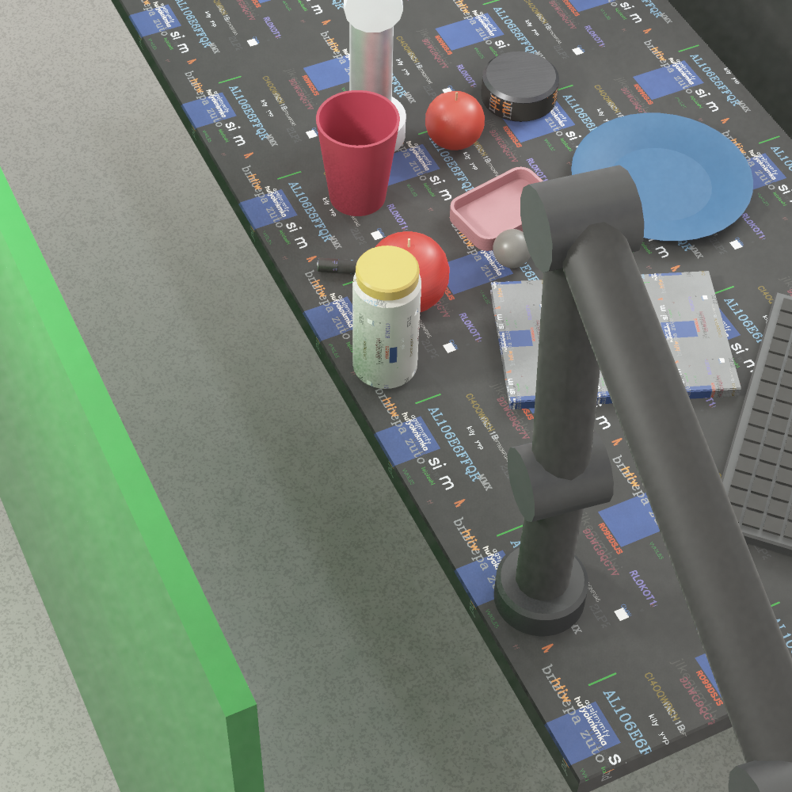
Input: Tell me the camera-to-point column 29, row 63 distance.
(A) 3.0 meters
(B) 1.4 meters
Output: A
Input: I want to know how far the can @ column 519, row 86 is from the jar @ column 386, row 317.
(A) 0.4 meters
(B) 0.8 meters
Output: A
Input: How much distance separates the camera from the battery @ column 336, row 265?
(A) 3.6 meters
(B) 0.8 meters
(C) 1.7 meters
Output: C
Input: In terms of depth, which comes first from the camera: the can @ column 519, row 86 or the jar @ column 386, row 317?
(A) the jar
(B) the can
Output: A
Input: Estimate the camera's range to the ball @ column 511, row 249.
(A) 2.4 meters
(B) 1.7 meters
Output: B
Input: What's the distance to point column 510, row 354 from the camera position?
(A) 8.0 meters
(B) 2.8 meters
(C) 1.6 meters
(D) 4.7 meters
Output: C
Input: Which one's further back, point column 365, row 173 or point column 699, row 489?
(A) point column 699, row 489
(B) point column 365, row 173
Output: B
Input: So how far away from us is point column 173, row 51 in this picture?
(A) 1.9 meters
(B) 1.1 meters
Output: A
